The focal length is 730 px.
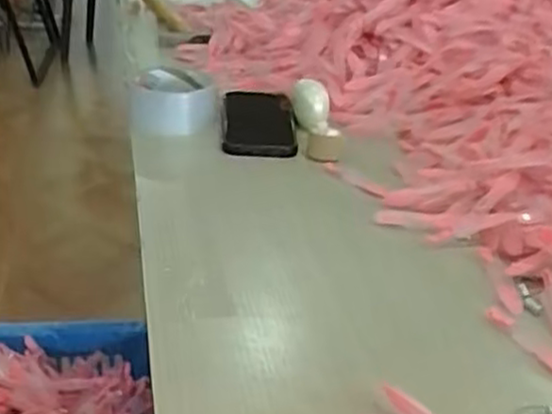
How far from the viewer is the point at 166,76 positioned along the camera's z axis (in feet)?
2.433

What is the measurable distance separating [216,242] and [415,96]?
1.207 feet

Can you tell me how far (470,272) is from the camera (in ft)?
1.777

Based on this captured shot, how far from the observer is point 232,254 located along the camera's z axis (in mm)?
538

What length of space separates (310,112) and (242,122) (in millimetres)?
101

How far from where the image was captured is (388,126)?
2.542ft

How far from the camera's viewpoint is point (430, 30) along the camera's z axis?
0.889 meters

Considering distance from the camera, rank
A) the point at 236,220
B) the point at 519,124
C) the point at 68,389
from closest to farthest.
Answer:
1. the point at 236,220
2. the point at 519,124
3. the point at 68,389

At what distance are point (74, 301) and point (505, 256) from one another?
1.333 meters

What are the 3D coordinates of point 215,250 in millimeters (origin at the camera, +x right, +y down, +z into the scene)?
(-45, 32, 539)

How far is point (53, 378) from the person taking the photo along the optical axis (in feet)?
2.914

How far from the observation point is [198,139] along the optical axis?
717 mm

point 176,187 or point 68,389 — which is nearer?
point 176,187

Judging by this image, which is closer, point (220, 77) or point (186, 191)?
point (186, 191)

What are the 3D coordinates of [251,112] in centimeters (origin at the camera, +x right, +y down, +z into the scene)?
(-2.7, -10.4, 80.8)

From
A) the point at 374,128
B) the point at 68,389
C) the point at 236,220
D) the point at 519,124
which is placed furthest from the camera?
the point at 68,389

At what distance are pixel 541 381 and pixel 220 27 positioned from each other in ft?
2.197

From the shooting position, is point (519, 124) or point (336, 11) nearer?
point (519, 124)

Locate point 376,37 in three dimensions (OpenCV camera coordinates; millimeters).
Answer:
(121, -206, 886)

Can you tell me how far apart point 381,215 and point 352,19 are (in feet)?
1.236

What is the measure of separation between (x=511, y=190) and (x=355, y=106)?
0.250 metres

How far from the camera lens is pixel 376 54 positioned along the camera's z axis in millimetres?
875

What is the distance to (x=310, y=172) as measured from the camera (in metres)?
0.683
